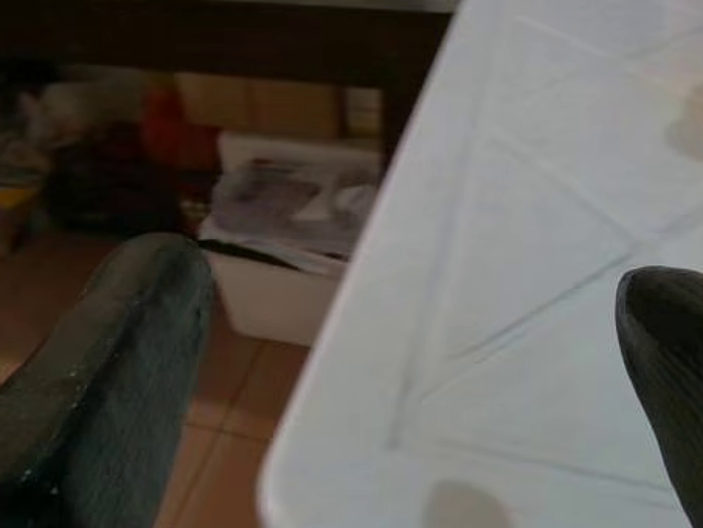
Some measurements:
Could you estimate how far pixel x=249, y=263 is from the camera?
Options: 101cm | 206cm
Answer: 101cm
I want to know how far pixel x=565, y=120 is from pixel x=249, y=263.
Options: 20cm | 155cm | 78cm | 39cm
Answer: 78cm
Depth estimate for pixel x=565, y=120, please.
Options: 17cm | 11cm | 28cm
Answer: 28cm
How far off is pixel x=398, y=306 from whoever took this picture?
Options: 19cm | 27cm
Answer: 19cm
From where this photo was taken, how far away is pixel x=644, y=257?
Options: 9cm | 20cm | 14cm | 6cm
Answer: 20cm
